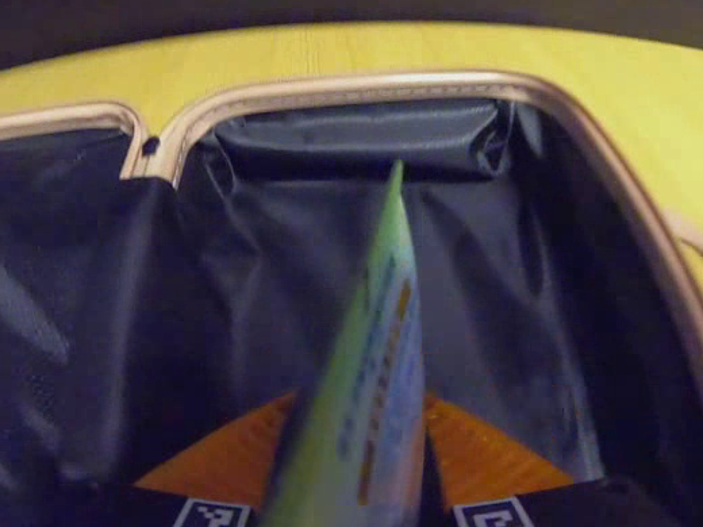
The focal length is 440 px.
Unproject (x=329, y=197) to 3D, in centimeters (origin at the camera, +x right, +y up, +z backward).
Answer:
(-1.3, 4.3, -24.5)

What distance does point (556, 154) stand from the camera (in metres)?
0.21

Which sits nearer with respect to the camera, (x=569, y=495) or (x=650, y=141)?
(x=569, y=495)

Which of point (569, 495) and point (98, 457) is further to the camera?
point (98, 457)

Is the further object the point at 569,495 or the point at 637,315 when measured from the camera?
the point at 637,315

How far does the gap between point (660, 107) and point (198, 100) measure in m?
0.43

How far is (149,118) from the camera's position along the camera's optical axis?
0.977ft

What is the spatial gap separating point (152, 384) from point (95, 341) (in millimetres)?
28

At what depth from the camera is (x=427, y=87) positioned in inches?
8.51

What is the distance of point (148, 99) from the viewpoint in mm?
308

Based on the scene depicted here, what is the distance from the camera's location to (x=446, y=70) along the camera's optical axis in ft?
0.70

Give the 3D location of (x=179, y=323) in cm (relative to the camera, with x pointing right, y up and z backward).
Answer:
(-7.3, -3.1, -17.3)

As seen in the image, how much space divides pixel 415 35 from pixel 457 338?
1.108 ft

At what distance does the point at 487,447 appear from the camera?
10.1 cm

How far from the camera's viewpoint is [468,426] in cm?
11.5

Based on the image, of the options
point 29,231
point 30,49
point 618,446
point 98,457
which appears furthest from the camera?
point 30,49

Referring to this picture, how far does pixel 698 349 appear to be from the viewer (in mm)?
123

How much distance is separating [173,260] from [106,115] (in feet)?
0.40

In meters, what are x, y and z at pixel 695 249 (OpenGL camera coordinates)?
(0.260, 0.000, -0.253)

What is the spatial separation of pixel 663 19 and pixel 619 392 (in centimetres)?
50.9

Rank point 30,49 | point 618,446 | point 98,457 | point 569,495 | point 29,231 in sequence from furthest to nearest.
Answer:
1. point 30,49
2. point 29,231
3. point 618,446
4. point 98,457
5. point 569,495

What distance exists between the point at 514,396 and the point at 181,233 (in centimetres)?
18.1

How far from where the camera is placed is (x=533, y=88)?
0.690 ft
